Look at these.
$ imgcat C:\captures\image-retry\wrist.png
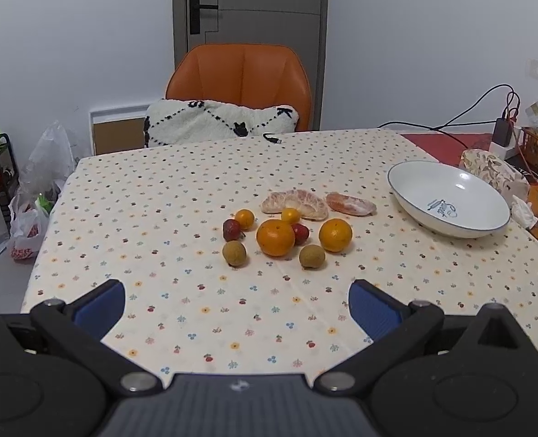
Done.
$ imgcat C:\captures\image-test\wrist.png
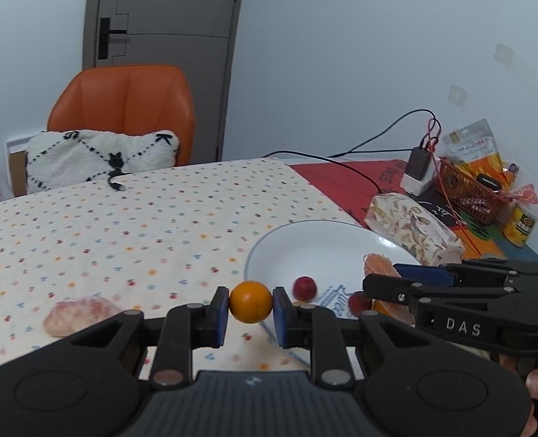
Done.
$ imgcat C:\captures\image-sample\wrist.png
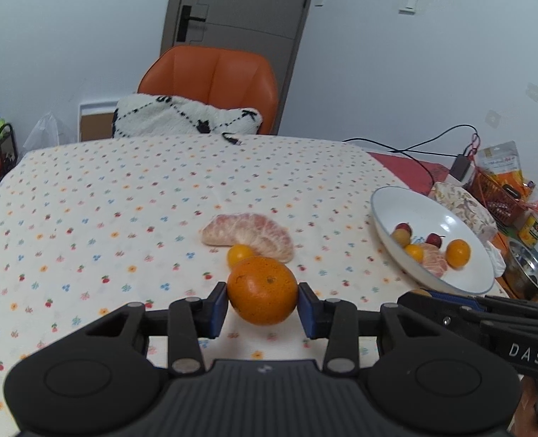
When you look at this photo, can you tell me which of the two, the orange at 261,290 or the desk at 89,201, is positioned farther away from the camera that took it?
Probably the desk.
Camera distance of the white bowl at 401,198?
Depth: 36.1 cm.
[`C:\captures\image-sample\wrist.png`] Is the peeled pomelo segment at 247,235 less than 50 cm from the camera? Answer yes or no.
yes
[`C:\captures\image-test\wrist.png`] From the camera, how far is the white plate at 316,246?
Maybe 32.3 cm.
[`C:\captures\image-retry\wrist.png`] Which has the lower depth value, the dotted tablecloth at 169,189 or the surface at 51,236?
the surface at 51,236
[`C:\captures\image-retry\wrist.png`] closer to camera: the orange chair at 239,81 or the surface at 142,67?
The orange chair at 239,81.
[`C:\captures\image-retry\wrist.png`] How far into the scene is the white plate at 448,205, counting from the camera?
Its depth is about 48.8 cm.
